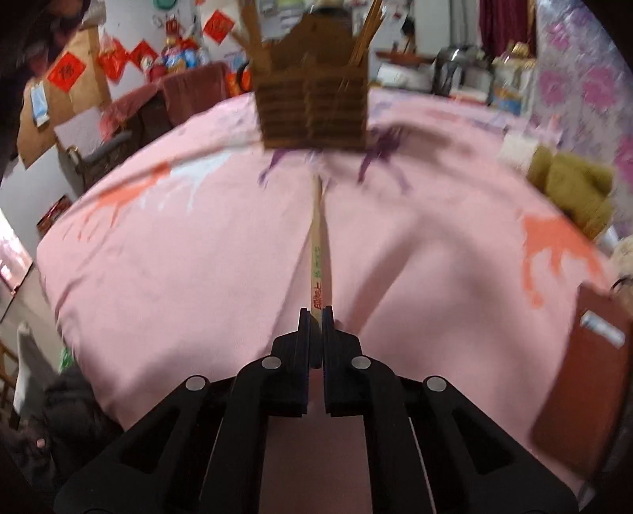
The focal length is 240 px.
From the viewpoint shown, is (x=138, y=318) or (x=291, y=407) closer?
(x=291, y=407)

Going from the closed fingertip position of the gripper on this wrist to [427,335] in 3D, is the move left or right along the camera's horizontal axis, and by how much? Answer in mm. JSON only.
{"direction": "right", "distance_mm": 63}

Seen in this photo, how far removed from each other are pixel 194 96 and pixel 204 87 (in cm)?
15.7

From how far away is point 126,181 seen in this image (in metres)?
0.32

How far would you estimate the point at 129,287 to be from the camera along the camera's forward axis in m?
0.17

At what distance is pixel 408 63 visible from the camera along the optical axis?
25.19 inches

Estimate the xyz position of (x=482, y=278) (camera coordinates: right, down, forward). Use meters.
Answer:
(0.120, 0.018, 0.147)

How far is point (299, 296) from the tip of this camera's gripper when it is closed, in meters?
0.03

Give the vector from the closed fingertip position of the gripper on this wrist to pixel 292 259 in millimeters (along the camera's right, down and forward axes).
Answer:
(-19, -32, 47)

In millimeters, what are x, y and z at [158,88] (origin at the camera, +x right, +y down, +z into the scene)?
(-1095, -1133, 1119)

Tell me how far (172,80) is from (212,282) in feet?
6.16

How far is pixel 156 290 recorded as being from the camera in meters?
0.16

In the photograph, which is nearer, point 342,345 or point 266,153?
point 342,345

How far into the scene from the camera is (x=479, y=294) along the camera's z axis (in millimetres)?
139

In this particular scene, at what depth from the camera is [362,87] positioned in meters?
0.23

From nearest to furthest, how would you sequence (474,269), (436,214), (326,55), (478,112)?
(474,269), (436,214), (326,55), (478,112)

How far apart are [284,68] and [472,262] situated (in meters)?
0.33

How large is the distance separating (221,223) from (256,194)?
0.167 ft

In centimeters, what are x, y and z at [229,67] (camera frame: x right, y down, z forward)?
(-82.7, -175.5, 169.5)

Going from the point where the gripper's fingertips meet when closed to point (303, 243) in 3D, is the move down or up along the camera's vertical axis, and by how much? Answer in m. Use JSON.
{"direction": "up", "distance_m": 0.044}

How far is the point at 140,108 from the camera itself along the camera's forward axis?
1276 mm

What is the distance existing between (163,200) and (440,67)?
99.3 cm

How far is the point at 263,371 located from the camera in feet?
0.23

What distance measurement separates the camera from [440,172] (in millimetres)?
245

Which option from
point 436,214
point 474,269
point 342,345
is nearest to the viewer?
point 342,345

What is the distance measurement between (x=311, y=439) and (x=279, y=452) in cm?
1.7

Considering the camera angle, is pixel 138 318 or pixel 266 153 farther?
pixel 266 153
